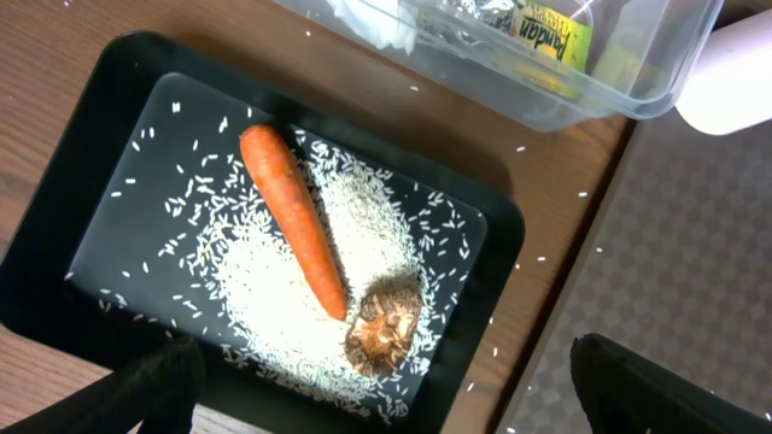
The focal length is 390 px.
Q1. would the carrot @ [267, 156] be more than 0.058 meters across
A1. No

